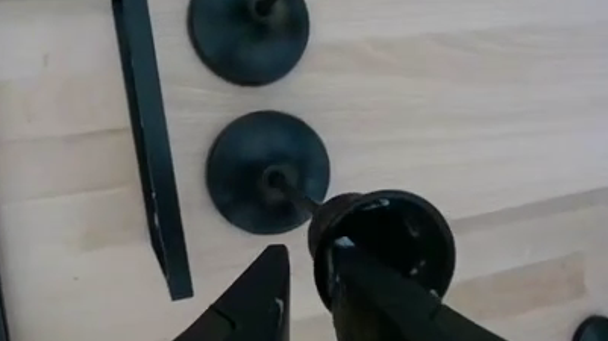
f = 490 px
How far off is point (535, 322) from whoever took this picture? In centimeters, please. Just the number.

53.3

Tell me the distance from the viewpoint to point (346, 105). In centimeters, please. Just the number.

29.2

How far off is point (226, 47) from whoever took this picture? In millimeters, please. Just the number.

256

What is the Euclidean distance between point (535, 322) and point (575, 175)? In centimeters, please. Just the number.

24.3

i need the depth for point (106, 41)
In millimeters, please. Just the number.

381

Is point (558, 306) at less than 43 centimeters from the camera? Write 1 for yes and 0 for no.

0

